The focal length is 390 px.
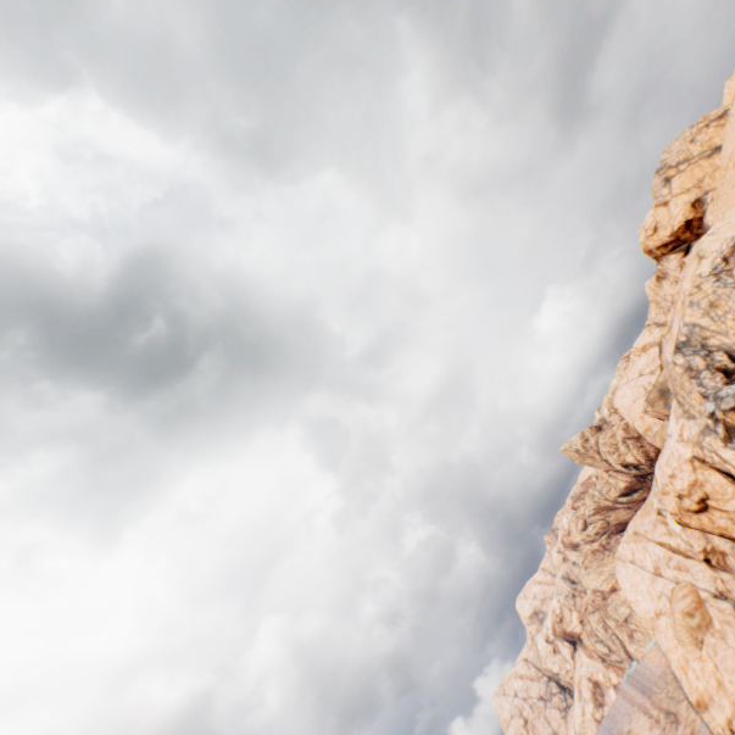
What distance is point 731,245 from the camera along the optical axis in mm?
21753

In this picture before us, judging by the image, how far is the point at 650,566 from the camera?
138 feet

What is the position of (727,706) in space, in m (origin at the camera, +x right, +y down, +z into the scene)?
(33.45, 31.27, 35.46)

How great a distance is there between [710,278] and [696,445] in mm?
9929

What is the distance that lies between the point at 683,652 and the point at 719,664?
314 cm

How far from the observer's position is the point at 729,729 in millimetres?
34953

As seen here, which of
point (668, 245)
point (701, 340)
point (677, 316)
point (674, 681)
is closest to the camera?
point (701, 340)

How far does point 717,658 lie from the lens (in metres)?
36.3

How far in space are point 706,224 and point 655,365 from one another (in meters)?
16.3

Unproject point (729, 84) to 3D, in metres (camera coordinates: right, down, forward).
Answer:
(42.14, -32.48, 45.76)

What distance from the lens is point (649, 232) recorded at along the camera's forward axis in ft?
141

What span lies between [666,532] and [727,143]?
34.4 metres

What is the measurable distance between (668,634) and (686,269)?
1528 inches

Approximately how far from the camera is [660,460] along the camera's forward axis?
37.6m

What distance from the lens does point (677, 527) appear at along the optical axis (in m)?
30.7

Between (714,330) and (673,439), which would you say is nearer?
(714,330)

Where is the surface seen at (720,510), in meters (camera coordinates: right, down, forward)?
(22.27, 8.94, 24.24)

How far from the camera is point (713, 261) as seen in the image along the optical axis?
22.4 meters

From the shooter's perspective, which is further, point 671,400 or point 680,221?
point 680,221

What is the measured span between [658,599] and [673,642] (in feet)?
13.1

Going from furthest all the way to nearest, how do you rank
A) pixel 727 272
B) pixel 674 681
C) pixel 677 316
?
pixel 674 681 > pixel 677 316 > pixel 727 272

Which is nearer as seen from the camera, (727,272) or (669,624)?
(727,272)

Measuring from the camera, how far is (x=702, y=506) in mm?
25083
